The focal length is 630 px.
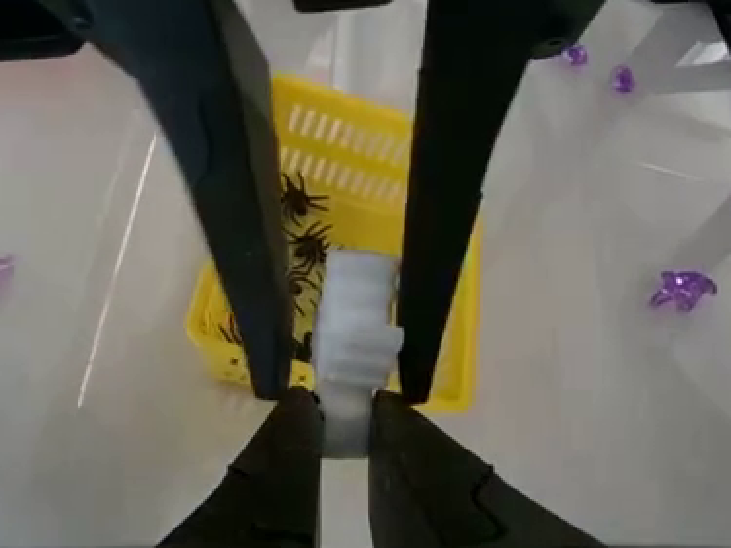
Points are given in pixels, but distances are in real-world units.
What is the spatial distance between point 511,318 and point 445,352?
9.2cm

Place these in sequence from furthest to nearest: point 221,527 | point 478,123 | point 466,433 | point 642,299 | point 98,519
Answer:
point 642,299, point 466,433, point 98,519, point 478,123, point 221,527

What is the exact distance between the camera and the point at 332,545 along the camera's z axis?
0.254 m

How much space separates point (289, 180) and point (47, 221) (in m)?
0.126

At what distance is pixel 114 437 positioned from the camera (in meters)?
0.245

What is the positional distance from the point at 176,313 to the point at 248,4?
23.6 centimetres

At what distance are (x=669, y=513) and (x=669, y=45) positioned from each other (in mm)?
400

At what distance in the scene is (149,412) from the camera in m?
0.256

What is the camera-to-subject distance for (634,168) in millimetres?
456

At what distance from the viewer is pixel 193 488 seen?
246 millimetres

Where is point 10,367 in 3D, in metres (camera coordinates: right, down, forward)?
(-0.148, 0.039, 0.245)

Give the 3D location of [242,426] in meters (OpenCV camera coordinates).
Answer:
(-0.054, 0.066, 0.267)

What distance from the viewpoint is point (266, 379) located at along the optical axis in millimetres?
106

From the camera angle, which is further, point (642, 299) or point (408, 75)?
point (408, 75)

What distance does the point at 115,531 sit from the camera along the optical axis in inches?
8.97

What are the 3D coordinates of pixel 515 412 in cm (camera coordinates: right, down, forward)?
(7.3, 6.9, 31.9)

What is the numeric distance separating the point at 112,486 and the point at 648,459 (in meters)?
0.260

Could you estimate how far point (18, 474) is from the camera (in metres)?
0.226

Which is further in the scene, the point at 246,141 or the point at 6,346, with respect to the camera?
the point at 6,346

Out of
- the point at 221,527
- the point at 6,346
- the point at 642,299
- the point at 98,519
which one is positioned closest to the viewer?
the point at 221,527

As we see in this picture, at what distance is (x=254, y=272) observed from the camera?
0.339 ft

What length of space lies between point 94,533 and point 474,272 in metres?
0.189

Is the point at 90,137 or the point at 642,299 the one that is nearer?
the point at 90,137
